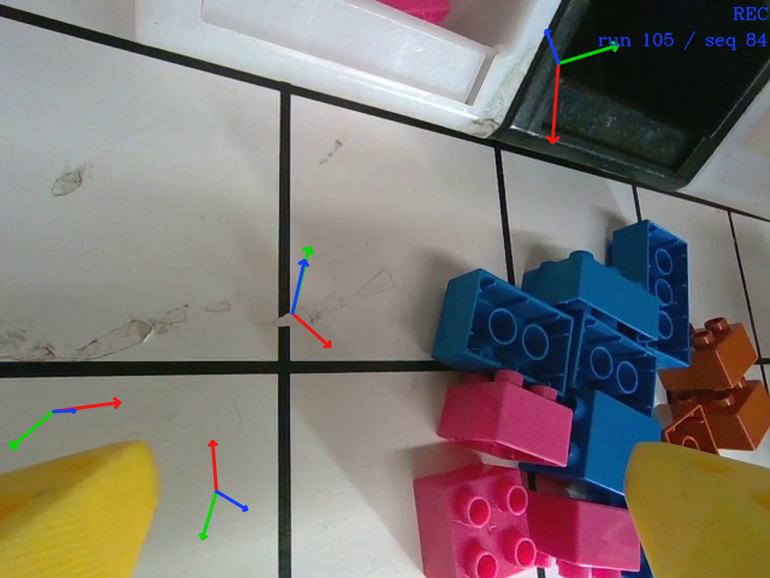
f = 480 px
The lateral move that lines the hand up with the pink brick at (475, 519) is 2.7cm right.
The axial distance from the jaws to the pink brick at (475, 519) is 3.1cm.
